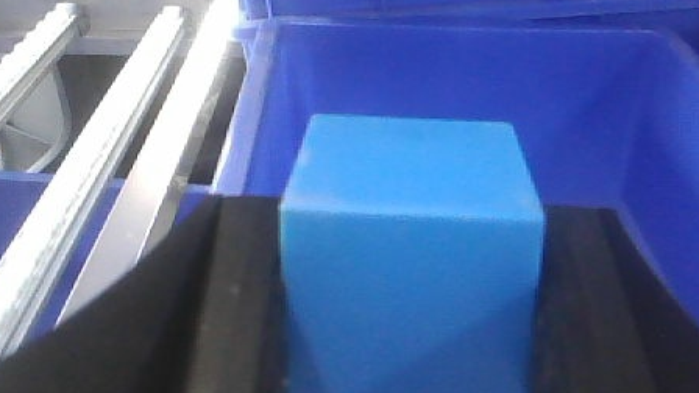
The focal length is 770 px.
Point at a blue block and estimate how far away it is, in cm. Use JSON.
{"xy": [412, 217], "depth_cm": 10.0}
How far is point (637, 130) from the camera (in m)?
0.672
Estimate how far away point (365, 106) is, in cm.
66.1
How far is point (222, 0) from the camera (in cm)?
106.6
